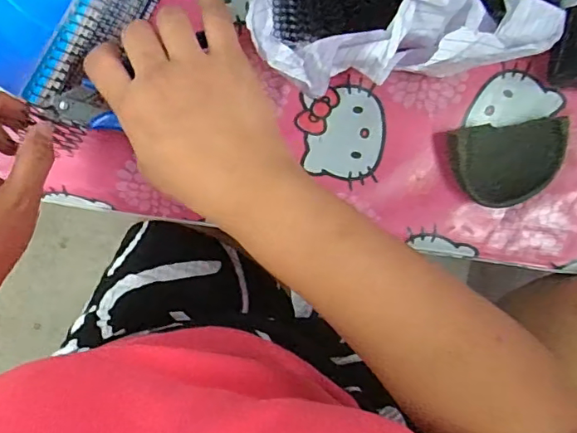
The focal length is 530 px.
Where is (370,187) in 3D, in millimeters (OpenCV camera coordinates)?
(69, -25, 454)

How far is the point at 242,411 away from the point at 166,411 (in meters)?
0.04

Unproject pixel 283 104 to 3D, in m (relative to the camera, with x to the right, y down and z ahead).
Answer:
(-0.005, -0.094, 0.448)

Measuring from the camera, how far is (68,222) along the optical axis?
1144mm

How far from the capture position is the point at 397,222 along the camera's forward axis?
0.46m

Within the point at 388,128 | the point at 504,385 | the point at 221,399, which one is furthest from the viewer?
the point at 388,128

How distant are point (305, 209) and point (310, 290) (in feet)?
0.16

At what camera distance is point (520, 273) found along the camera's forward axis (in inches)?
20.16

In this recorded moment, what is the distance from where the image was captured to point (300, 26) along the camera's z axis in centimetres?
43.6

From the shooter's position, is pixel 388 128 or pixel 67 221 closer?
pixel 388 128

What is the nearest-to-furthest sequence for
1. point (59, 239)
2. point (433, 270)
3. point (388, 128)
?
point (433, 270)
point (388, 128)
point (59, 239)

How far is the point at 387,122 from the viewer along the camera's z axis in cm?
45.2

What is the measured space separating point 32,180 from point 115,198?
0.14m

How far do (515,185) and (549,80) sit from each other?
9.1 centimetres

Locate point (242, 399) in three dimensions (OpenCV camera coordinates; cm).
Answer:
(-2.2, 8.9, 25.2)

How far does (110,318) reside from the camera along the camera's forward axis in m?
0.49

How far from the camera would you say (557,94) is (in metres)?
0.46

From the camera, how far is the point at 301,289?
30.8 cm

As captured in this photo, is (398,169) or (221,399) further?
(398,169)

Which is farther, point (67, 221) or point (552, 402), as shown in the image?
point (67, 221)

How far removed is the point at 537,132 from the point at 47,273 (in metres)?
1.03

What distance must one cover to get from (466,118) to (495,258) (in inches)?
4.83

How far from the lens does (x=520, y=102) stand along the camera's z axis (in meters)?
0.46
